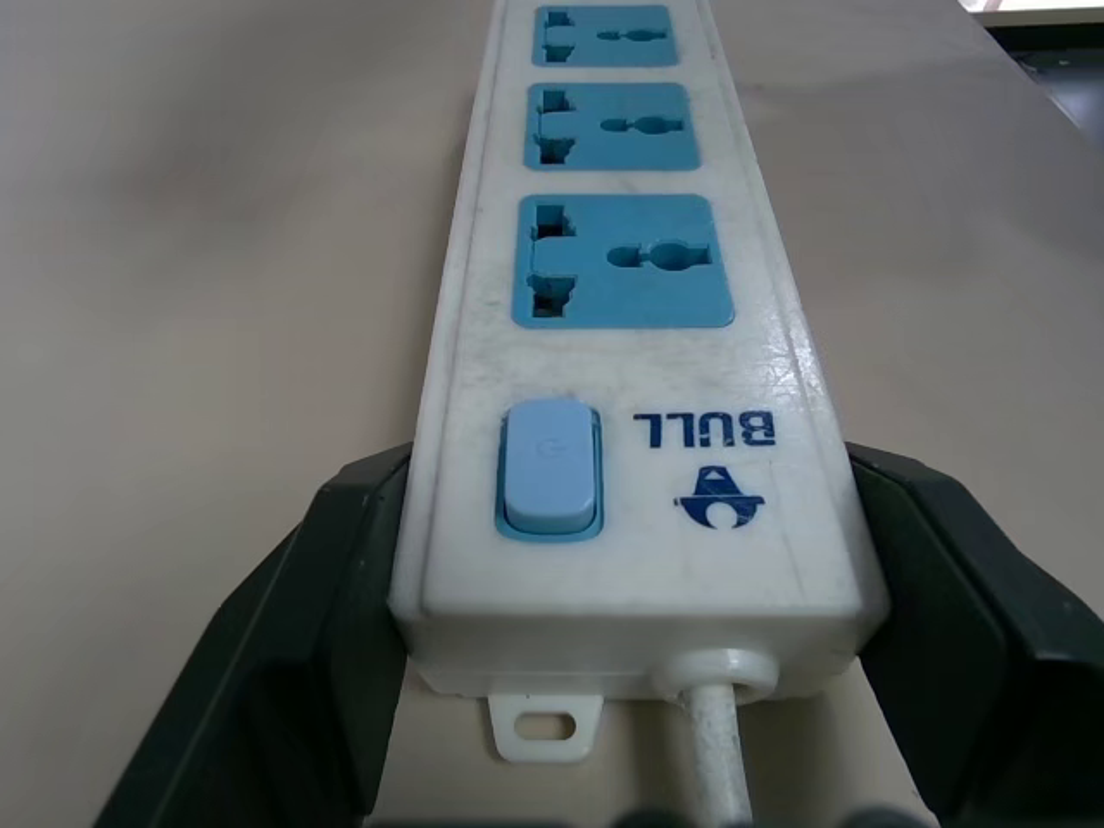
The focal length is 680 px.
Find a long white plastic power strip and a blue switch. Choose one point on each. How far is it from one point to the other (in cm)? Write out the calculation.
Long white plastic power strip: pixel (664, 604), depth ≈ 7.3 cm
Blue switch: pixel (549, 457), depth ≈ 8.1 cm
Gap across the image ≈ 2.0 cm
Depth gap = 8.1 - 7.3 = 0.8 cm
Distance = √(gap across the image² + depth gap²) = √(2.0² + 0.8²) = 2.2 cm
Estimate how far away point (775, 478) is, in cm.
8.2
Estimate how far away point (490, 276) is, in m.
0.11
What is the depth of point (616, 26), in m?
0.16
